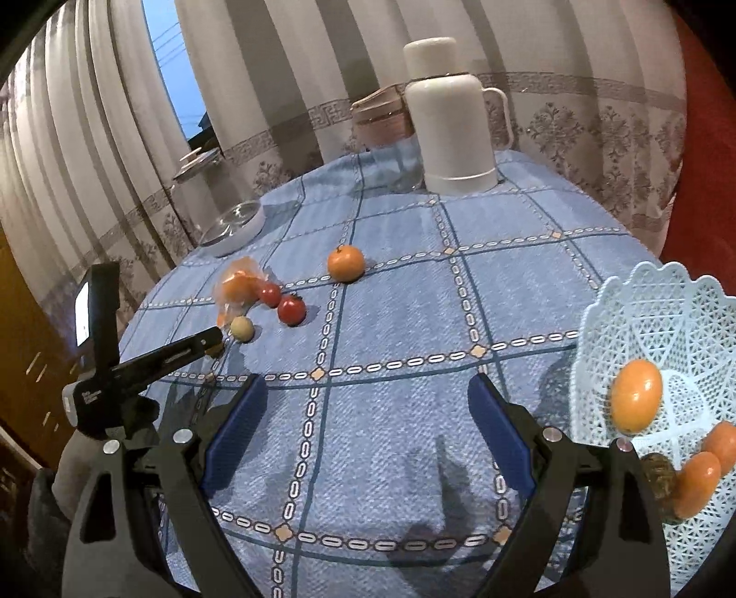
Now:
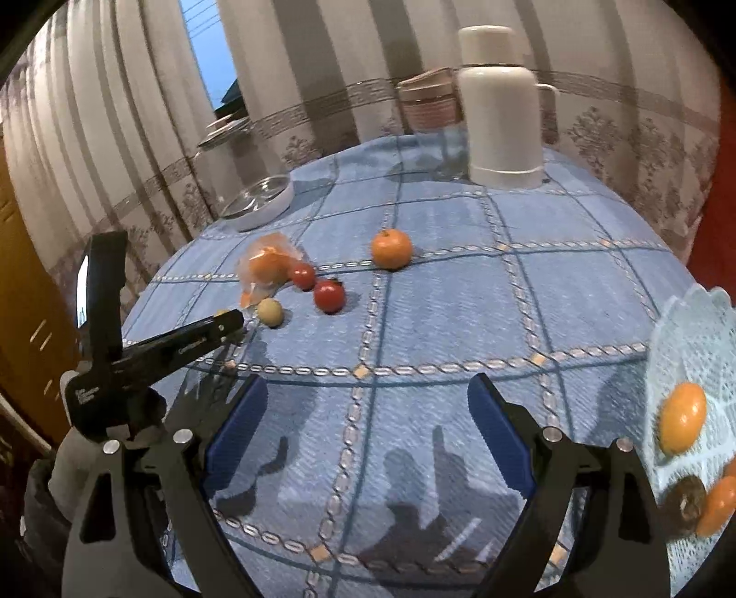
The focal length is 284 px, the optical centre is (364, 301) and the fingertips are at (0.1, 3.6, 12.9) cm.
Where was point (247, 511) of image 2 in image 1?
[224, 500]
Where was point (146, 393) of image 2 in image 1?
[138, 399]
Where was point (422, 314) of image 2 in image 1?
[371, 320]
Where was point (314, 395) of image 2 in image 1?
[278, 397]
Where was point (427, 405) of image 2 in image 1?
[374, 399]
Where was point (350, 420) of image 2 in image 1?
[308, 416]
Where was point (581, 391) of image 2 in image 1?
[522, 378]
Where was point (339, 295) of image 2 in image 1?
[300, 308]
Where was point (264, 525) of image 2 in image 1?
[238, 511]
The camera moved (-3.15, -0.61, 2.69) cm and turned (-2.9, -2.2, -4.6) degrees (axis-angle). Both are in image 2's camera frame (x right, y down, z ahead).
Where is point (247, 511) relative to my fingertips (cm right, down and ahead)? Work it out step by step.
Same point in image 1: (224, 500)
Lens distortion: noticeable, but triangulation still works here
Corrected for the turn = (224, 500) rotated by (2.9, 2.2, 4.6) degrees = (227, 465)
Disparity in y = 465 - 511 = -46 px
Pixels from centre = 465 - 301 = 164 px
Depth = (focal length * move down - pixels from centre * move ahead) / disparity = (284 * (-0.61) - 164 * 2.69) / (-46) = (-173.24 - 441.16) / (-46) = -614.4 / (-46) = 13.4 cm
Right of the camera ~ -7.6 cm
Down from the camera ~ 13.6 cm
From the fingertips = (right, down, depth) - fingertips = (-7.6, 13.6, 13.4) - (0.1, 3.6, 12.9) = (-7.7, 10.0, 0.5) cm
Would the fingertips close on that exact spot? no
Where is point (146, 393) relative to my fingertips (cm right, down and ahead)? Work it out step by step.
Same point in image 1: (138, 399)
Lens distortion: too large to triangulate
Depth by eye ~ 13.1 cm
Right of the camera ~ -13.6 cm
Down from the camera ~ 5.8 cm
From the fingertips = (right, down, depth) - fingertips = (-13.6, 5.8, 13.1) - (0.1, 3.6, 12.9) = (-13.7, 2.2, 0.2) cm
Would the fingertips close on that exact spot? no
